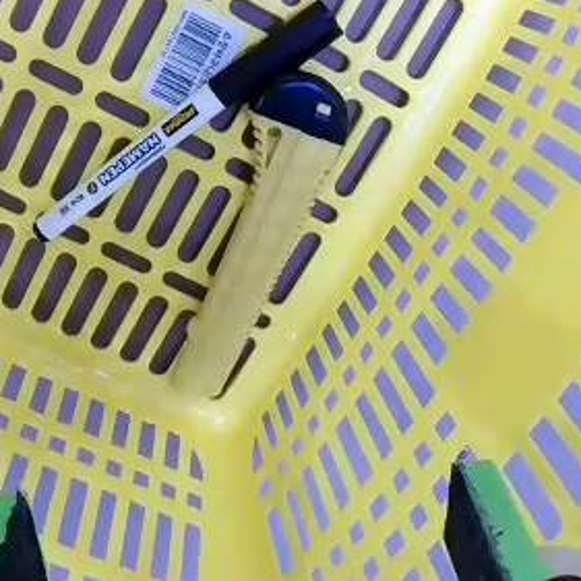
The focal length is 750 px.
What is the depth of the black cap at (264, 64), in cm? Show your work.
Real size ≈ 5.0 cm
Opposite edges: (219, 98), (331, 14)
Apparent size = sqrt((331 - 219)^2 + (98 - 14)^2) = 140 px
Distance = focal length * real size / apparent size = 750 * 5.0 / 140 = 26.8 cm
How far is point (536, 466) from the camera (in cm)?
17.2
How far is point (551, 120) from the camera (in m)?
0.215
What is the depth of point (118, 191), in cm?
28.6
